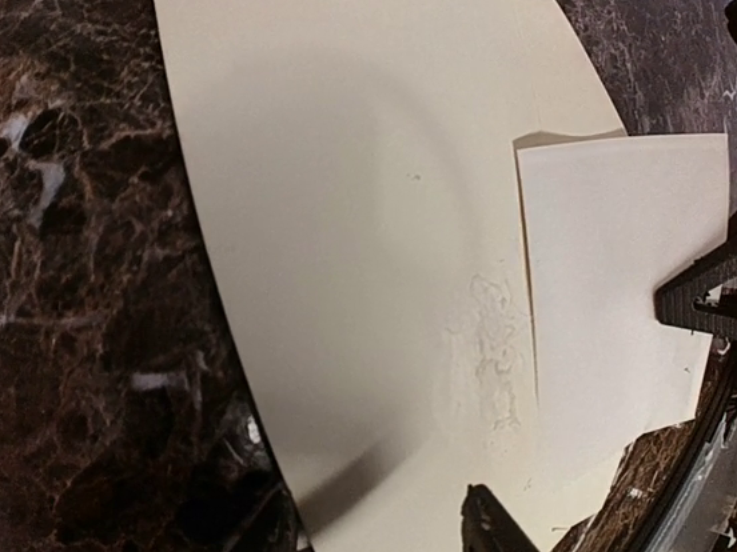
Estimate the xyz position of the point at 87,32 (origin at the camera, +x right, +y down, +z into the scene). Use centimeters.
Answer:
(-5.2, -4.4, 6.5)

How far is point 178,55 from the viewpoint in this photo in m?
0.07

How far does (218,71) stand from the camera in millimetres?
80

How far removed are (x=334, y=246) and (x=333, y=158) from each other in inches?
0.74

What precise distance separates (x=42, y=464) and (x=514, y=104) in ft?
0.49

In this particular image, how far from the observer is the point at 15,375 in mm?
63

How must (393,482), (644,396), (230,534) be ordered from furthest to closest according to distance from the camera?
(644,396)
(393,482)
(230,534)

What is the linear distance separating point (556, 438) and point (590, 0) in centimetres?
17.8

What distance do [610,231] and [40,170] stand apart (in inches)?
6.18

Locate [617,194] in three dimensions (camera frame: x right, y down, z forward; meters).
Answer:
(0.083, -0.027, 0.136)

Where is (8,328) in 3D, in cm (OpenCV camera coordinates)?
(-6.3, 1.0, 6.2)

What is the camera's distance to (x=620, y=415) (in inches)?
6.40

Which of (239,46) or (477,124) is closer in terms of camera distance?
(239,46)

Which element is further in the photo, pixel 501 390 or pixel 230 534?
pixel 501 390

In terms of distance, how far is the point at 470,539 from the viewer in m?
0.08

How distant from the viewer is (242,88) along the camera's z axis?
83mm

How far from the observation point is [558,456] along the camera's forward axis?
0.497 ft

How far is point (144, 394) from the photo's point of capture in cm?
7.7

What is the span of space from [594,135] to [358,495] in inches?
5.75

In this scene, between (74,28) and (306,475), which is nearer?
(74,28)

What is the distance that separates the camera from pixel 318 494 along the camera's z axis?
0.326 ft

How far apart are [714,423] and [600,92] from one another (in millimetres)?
367

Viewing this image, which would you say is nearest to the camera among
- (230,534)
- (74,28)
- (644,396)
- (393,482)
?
(74,28)
